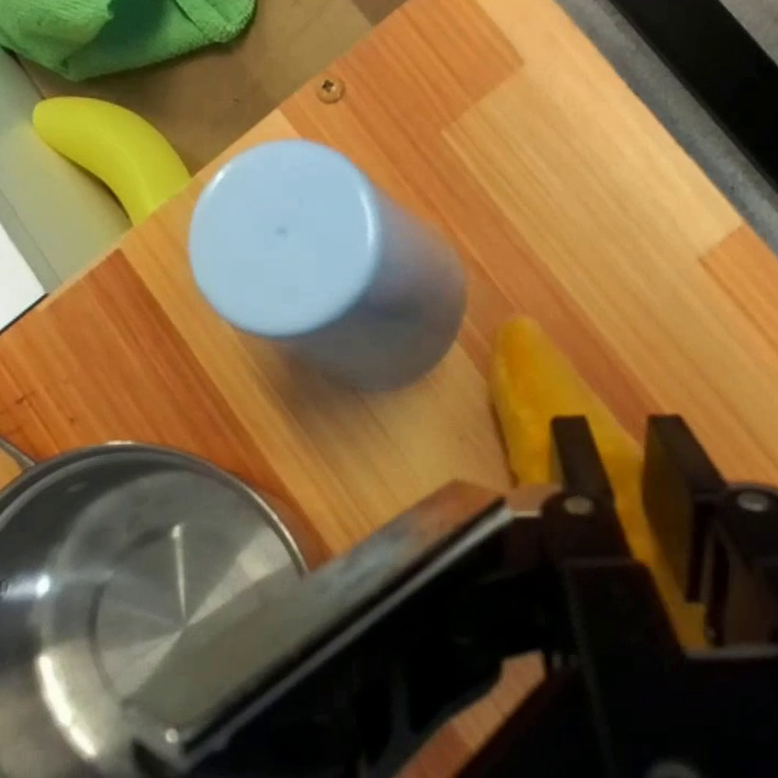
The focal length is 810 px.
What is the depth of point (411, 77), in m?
0.23
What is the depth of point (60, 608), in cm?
20.8
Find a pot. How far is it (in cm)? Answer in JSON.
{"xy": [123, 540], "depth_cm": 21.3}
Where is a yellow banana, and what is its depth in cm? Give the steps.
Location: (93, 131)
Opposite edges: (87, 170), (138, 115)
Apparent span = √((138 − 87)² + (170 − 115)²) = 75 px
Real span ≈ 3.1 cm
Depth = focal length × real span / apparent span = 810 × 3.1 / 75 = 33.5 cm
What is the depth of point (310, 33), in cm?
34.1
